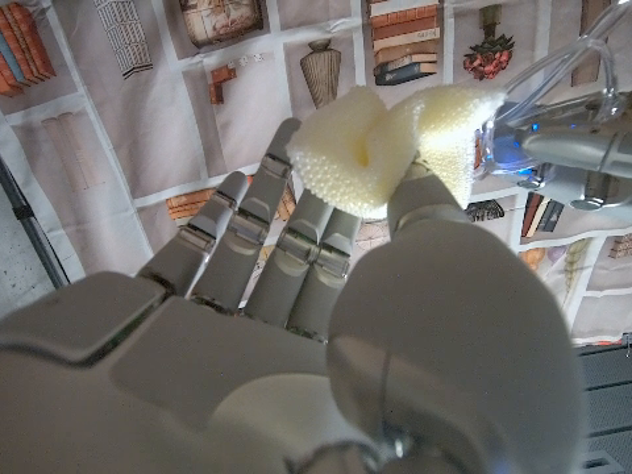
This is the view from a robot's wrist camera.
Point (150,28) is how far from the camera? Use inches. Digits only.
19.5
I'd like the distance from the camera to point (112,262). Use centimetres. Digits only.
64.1
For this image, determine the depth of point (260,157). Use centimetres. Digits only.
60.0
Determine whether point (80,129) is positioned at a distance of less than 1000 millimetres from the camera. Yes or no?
yes
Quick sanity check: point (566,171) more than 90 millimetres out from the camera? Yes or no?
yes
